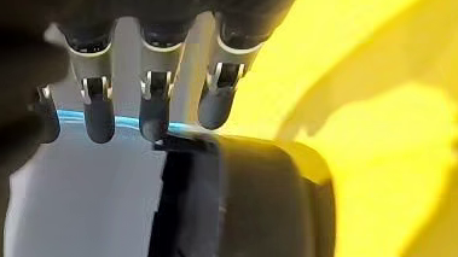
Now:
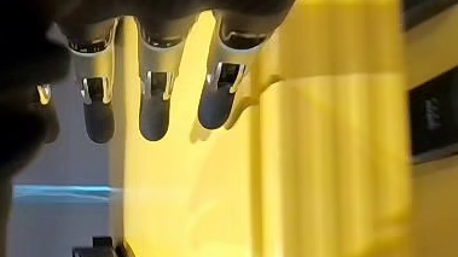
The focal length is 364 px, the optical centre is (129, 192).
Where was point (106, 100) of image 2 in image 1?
on the gripper
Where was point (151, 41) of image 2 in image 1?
on the gripper
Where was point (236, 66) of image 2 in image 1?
on the gripper
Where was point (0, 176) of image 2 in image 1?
on the gripper
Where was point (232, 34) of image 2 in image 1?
on the gripper
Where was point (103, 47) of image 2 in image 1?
on the gripper
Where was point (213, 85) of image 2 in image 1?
on the gripper
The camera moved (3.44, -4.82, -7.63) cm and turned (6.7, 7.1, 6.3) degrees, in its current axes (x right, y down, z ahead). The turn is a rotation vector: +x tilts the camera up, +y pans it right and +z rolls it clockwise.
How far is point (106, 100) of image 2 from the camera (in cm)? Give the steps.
Match in image 1: it moves with the camera, so can't triangulate
Estimated depth ≈ 15.0 cm
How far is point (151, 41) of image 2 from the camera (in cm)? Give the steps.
Match in image 1: it moves with the camera, so can't triangulate
Estimated depth ≈ 11.7 cm
